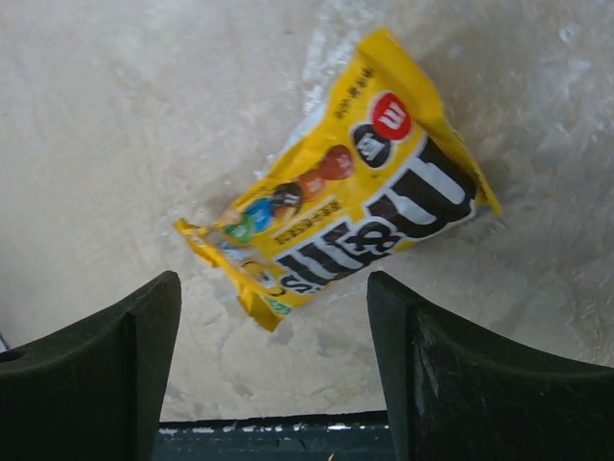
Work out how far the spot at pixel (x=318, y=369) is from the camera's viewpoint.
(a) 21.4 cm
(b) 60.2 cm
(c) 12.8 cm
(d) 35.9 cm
(a) 21.4 cm
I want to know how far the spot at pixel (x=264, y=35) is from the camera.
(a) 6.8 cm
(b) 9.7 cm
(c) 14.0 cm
(c) 14.0 cm
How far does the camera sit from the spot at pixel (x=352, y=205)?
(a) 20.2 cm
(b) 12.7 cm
(b) 12.7 cm
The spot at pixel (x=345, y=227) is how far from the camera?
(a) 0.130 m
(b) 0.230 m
(a) 0.130 m
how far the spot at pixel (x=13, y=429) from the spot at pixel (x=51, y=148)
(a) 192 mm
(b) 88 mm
(a) 192 mm
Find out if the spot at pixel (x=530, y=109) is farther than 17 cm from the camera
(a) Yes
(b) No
(b) No
